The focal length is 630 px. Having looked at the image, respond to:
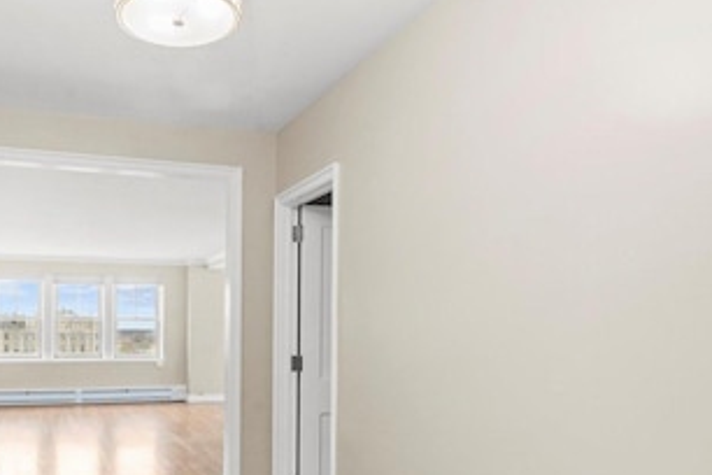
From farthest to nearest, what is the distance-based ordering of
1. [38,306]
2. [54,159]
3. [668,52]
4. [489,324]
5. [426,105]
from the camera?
[38,306] > [54,159] > [426,105] > [489,324] > [668,52]

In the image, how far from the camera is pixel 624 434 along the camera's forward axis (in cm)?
168

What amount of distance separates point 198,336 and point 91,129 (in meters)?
7.45

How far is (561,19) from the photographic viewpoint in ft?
6.59

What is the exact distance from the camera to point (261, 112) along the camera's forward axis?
3519 mm

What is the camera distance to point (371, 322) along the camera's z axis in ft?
9.10

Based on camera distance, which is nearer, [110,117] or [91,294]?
[110,117]

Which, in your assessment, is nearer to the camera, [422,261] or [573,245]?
[573,245]

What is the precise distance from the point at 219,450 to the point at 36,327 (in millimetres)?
5191

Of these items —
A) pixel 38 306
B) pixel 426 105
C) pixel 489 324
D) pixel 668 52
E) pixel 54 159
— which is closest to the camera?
pixel 668 52

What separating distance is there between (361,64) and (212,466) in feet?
12.7

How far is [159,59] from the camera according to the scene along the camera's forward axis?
277 centimetres

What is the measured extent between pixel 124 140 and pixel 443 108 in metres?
1.88

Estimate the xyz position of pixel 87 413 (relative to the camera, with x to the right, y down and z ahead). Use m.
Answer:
(-3.88, 2.52, 8.36)

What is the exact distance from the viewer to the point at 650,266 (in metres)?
1.68

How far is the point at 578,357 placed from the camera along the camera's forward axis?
6.00ft

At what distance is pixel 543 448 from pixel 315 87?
201cm

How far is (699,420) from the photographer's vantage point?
60.1 inches

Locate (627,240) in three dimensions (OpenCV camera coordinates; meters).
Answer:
(0.63, 0.03, 1.74)

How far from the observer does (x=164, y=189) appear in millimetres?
5240

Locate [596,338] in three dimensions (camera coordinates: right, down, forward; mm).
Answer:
(591, 274, 1783)

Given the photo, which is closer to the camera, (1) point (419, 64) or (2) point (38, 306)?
(1) point (419, 64)

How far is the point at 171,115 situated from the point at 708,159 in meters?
2.60
